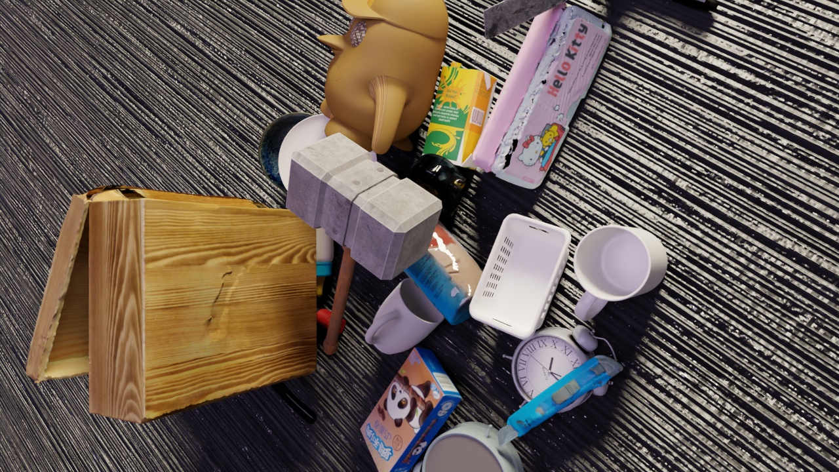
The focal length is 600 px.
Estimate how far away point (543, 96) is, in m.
0.638
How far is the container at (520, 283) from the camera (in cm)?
68.6
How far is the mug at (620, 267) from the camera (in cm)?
62.4
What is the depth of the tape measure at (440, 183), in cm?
74.1
